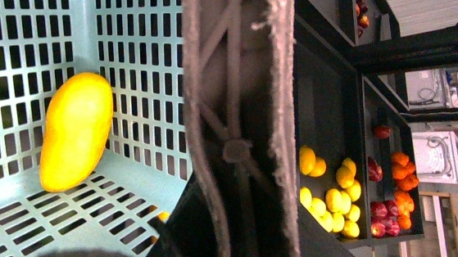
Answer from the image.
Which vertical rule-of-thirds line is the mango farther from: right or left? right
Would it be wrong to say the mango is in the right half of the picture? yes
